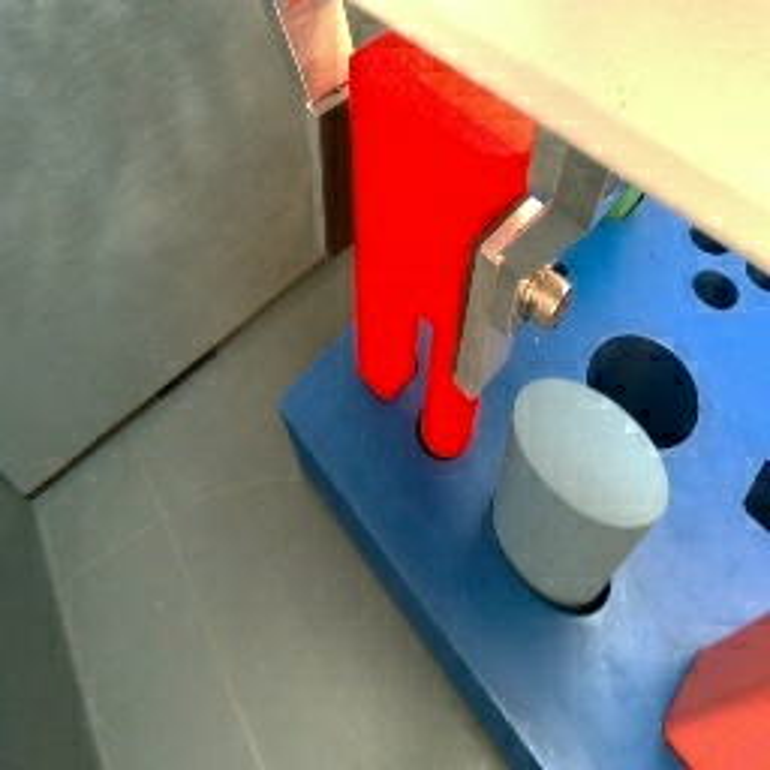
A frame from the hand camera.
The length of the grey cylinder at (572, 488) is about 5.4 centimetres.
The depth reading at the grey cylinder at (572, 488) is 12.3 centimetres.
